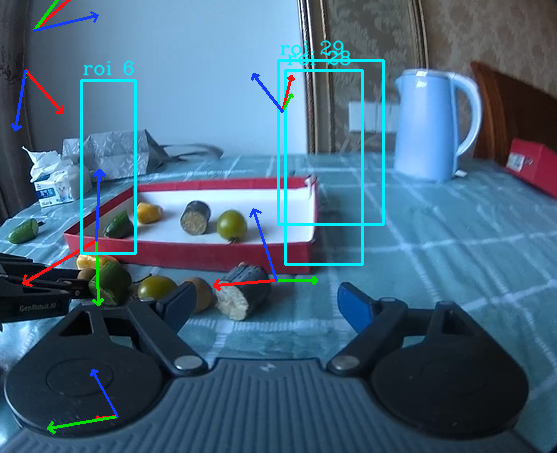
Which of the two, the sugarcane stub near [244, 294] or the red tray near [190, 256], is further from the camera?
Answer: the red tray
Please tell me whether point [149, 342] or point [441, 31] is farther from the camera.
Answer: point [441, 31]
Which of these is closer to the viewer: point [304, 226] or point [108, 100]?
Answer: point [304, 226]
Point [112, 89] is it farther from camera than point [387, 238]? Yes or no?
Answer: yes
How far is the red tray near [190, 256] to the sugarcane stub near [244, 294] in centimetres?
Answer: 8.5 cm
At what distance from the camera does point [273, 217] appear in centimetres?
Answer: 35.4 cm
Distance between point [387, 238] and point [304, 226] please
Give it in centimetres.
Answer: 10.2 cm
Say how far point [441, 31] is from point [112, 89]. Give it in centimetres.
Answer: 120.5 cm
